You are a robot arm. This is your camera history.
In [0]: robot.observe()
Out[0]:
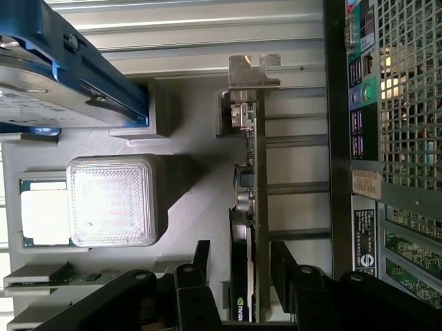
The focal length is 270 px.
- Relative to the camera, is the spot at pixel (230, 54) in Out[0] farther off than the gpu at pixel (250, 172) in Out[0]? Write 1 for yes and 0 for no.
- 1
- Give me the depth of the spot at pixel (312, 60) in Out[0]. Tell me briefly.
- Around 22 cm.
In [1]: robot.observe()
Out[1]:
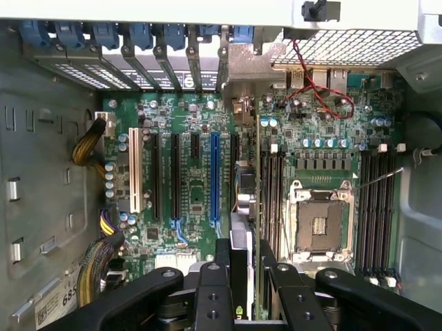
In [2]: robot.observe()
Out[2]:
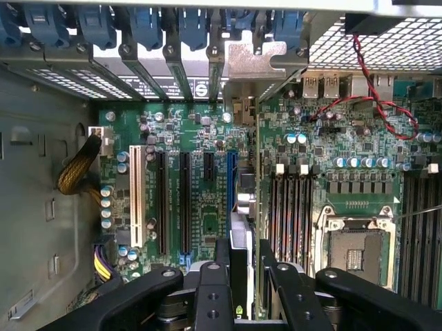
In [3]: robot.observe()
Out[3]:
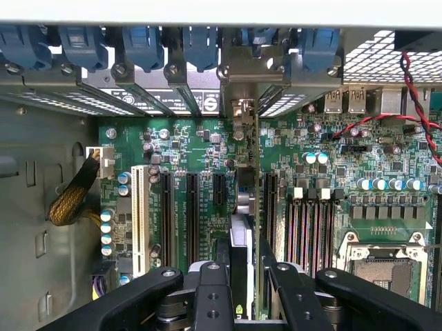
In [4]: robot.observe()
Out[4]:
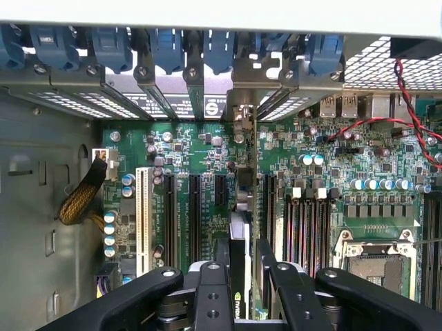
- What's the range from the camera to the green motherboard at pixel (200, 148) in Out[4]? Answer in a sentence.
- I'd say 22 cm.
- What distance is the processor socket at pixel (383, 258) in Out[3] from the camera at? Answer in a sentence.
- It's 22 cm away.
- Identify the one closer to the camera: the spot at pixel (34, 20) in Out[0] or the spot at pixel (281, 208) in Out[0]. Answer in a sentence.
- The closer one is the spot at pixel (34, 20) in Out[0].
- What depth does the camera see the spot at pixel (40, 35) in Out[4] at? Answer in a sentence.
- Its depth is about 9 cm.
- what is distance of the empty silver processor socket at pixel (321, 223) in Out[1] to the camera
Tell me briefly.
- About 30 cm.
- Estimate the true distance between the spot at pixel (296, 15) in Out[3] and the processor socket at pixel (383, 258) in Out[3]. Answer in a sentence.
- It comes to 22 cm.
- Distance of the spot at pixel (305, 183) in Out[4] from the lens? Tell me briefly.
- Approximately 22 cm.
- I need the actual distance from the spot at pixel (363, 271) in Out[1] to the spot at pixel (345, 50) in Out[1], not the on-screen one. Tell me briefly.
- Looks like 23 cm.
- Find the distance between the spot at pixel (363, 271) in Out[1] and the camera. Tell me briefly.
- Estimated at 30 cm.
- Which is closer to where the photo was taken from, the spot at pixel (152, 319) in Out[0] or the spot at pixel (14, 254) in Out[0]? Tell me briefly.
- The spot at pixel (152, 319) in Out[0].
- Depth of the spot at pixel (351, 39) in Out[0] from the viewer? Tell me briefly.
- About 19 cm.
